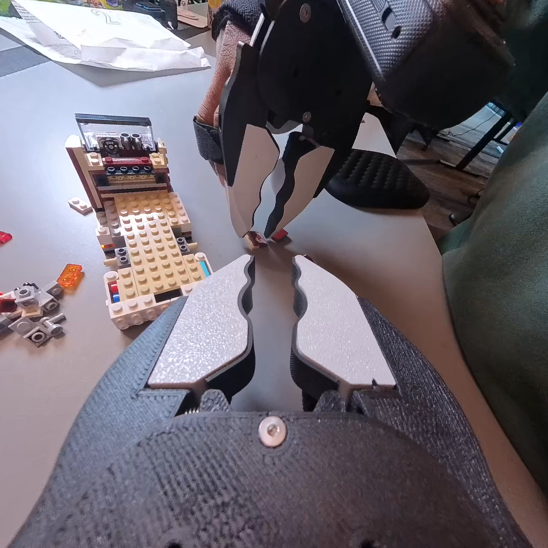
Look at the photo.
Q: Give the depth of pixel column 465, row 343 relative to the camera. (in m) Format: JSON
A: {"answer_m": 0.205}
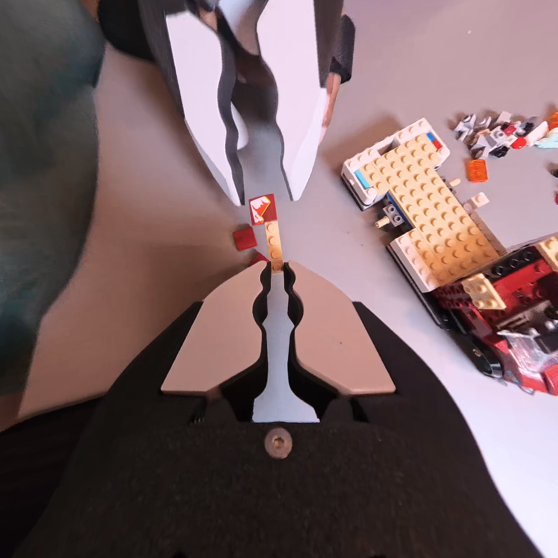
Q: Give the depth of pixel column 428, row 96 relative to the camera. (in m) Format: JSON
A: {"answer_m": 0.188}
